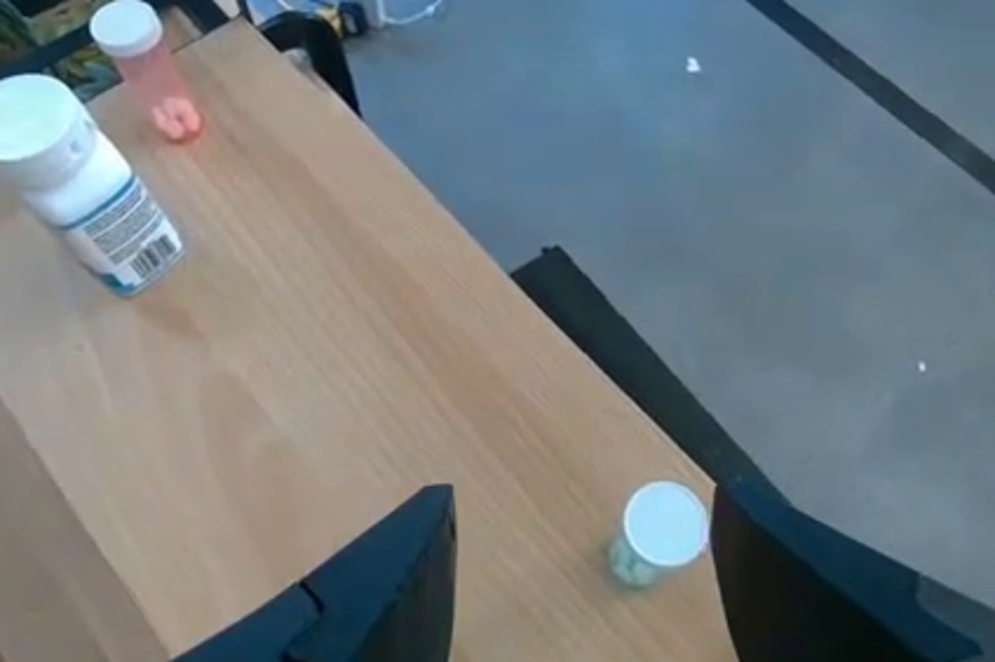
> Suppose someone pokes the pink vial so it slides left in the picture; does it go away from the centre or toward the centre of the frame?
away from the centre
> If I rotate the picture 90 degrees clockwise, is the gripper above or below the pink vial?
below
> If pixel rows were numbered from the bottom of the photo upward, which of the pink vial or the white bottle at (x=31, y=134) would sit on a higher-numbered row?
the pink vial
> To push the white bottle at (x=31, y=134) toward the gripper, which side of it should your hand go on, left or right, as seen from the camera?
left
> If the robot collected items in top-down order as shown in the photo, which of the white bottle at (x=31, y=134) or the pink vial would be collected earlier?
the pink vial
